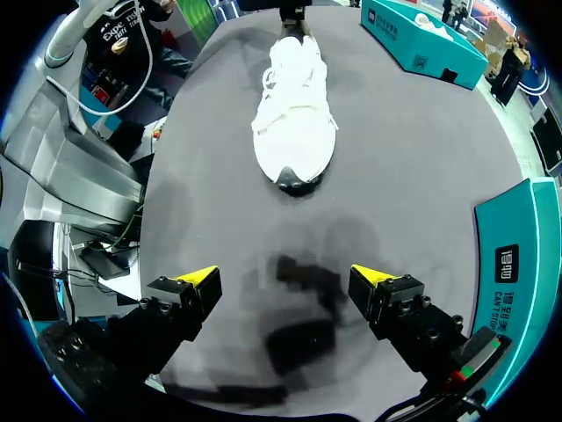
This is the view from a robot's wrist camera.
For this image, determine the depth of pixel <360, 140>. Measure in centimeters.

approximately 26.8 cm

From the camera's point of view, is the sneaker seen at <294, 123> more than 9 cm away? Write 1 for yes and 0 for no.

1

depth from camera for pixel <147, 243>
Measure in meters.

approximately 0.276 m

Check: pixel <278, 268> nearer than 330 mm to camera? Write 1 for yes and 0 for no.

1

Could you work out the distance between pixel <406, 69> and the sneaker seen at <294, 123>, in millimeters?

approximately 390 mm

